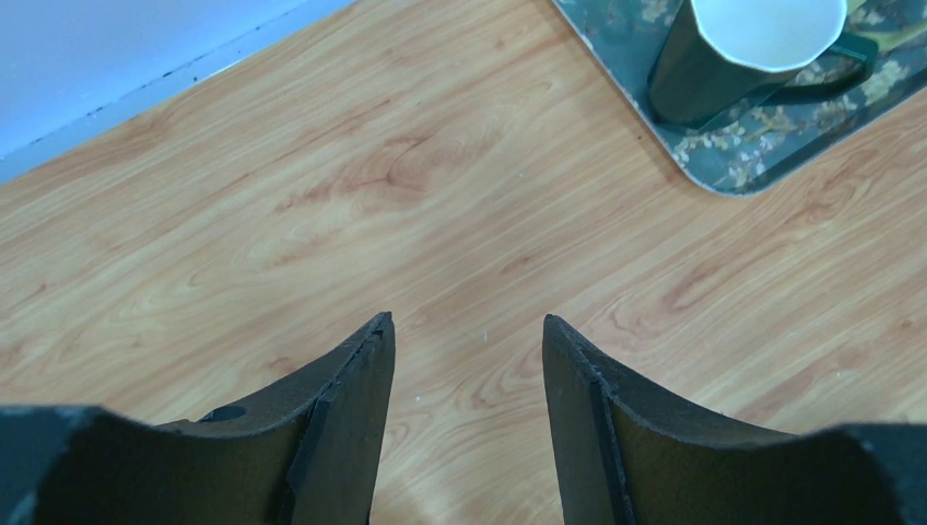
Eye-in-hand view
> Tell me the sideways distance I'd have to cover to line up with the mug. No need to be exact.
right: 15 cm
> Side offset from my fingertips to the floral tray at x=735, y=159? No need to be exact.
right: 20 cm
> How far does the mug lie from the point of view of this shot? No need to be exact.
about 25 cm
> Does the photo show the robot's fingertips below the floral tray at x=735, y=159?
yes
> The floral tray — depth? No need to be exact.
about 36 cm
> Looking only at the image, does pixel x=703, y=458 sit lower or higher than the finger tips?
lower
